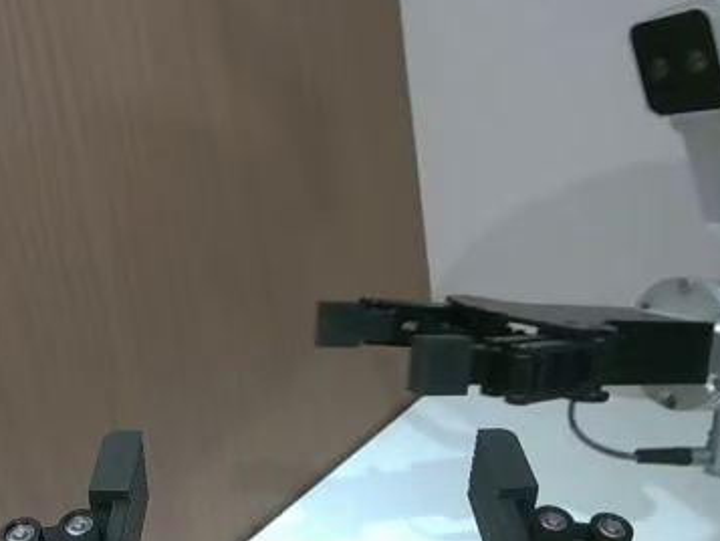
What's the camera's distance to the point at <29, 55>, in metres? 0.453 metres
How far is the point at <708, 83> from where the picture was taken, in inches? 12.9 inches
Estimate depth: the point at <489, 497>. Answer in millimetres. 171 millimetres
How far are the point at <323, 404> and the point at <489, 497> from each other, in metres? 0.566 metres
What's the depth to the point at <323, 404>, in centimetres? 72.9 centimetres
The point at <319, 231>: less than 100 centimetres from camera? Yes
